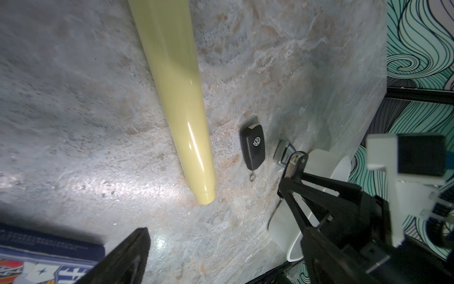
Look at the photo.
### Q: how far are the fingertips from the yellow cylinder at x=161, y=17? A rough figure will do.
5 inches

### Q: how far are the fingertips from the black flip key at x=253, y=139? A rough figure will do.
5 inches

